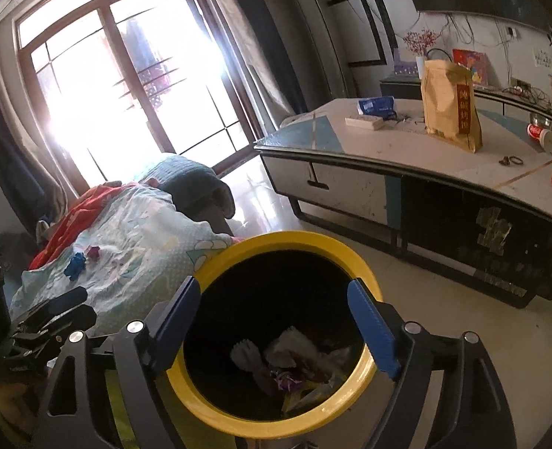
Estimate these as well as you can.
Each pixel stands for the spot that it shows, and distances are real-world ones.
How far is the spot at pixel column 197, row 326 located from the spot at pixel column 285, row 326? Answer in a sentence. The real-world distance between the spot at pixel column 197, row 326 and the spot at pixel column 285, row 326 is approximately 16.4 cm.
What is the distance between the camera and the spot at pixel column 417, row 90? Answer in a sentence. From where the picture was taken, the spot at pixel column 417, row 90 is about 122.6 cm away.
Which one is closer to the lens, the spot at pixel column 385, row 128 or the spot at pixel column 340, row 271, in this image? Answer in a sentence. For the spot at pixel column 385, row 128 versus the spot at pixel column 340, row 271, closer to the camera is the spot at pixel column 340, row 271.
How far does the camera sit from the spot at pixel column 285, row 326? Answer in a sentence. The estimated depth of the spot at pixel column 285, row 326 from the camera is 38.5 cm.
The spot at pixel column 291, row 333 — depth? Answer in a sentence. Looking through the camera, the spot at pixel column 291, row 333 is about 35.2 cm away.
